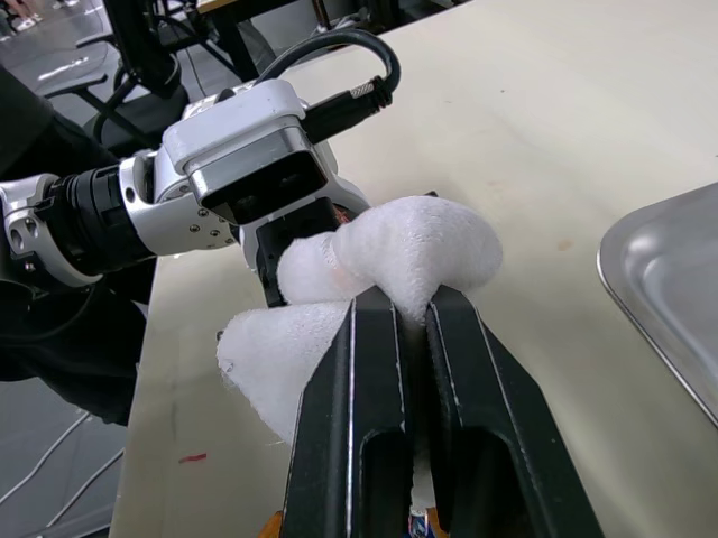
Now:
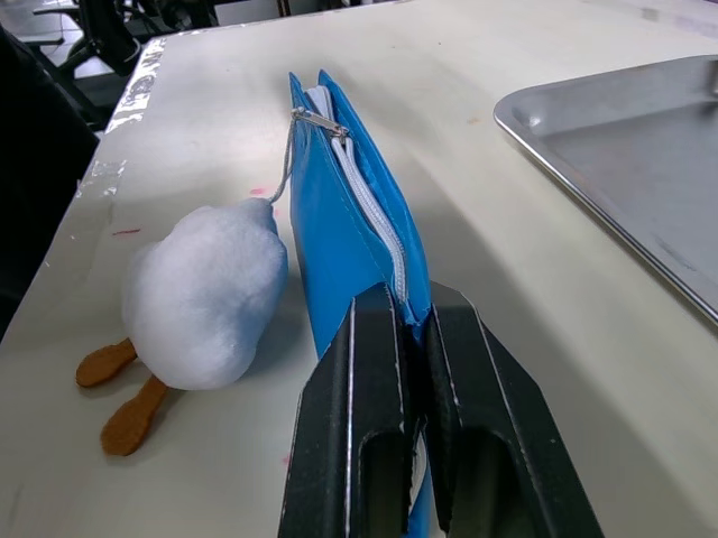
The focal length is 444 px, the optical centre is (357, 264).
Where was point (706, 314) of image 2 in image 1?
out of view
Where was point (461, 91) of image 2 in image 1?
[544, 185]
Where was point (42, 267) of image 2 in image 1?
[118, 498]
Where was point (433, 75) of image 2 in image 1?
[505, 154]
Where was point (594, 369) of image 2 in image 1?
out of view
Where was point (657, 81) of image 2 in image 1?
out of view
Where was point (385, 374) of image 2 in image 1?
on the gripper
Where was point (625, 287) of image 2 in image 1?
out of view
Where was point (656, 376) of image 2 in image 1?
out of view
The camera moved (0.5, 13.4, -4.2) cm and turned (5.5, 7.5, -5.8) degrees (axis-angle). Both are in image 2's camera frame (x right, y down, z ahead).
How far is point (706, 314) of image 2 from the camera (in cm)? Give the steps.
Same point in image 1: out of view, so can't triangulate
Depth by eye: about 16.8 cm
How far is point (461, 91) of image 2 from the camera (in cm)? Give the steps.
Same point in image 1: (544, 185)
Lens distortion: small
Corrected for the turn = (544, 185) rotated by (-5.5, -7.5, 5.8) degrees = (482, 246)
Shift in y = 246 - 91 = 155 px
Pixels from centre = 246 - 264 = -18 px
Depth = (focal length * move down - pixels from centre * move ahead) / shift = (444 * 13.4 - (-18) * (-4.2)) / 155 = (5949.6 - 75.6) / 155 = 5874 / 155 = 37.9 cm
